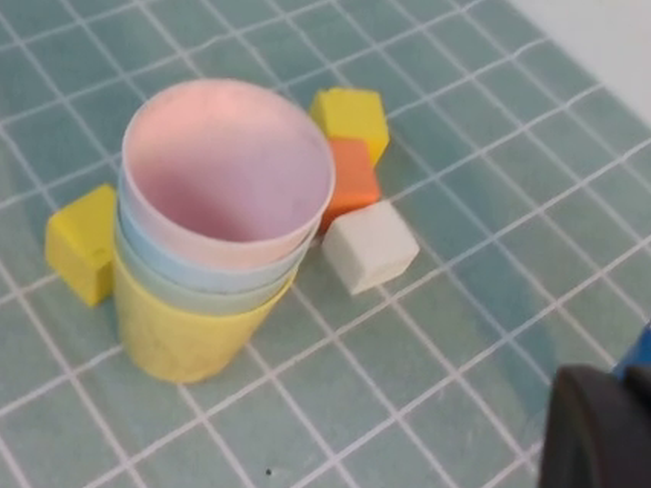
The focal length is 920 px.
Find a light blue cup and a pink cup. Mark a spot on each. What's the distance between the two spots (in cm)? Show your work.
Light blue cup: at (211, 303), depth: about 34.6 cm
Pink cup: at (228, 172), depth: about 38.2 cm
Difference across the image: about 5.0 cm
Depth difference = 38.2 - 34.6 = 3.6 cm
Straight-line distance = sqrt(difference across the image^2 + depth difference^2) = sqrt(5.0^2 + 3.6^2) = 6.2 cm
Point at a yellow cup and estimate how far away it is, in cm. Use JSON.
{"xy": [174, 344], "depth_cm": 38.1}
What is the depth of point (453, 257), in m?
0.509
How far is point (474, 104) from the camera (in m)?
0.598
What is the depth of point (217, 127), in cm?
36.4
